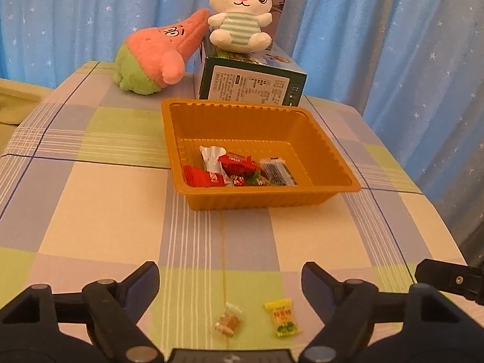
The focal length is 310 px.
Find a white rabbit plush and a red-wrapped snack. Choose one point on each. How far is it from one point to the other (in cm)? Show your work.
White rabbit plush: pixel (240, 3), depth ≈ 49.7 cm
Red-wrapped snack: pixel (235, 165), depth ≈ 42.9 cm
Offset in the image plane ≈ 31.9 cm
Depth offset = 49.7 - 42.9 = 6.8 cm
Total distance = √(offset in the image plane² + depth offset²) = √(31.9² + 6.8²) = 32.6 cm
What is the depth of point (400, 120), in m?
0.900
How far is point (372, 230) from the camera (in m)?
0.460
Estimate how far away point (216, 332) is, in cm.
29.0
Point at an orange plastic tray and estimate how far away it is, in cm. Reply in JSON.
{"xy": [288, 132], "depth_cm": 56.6}
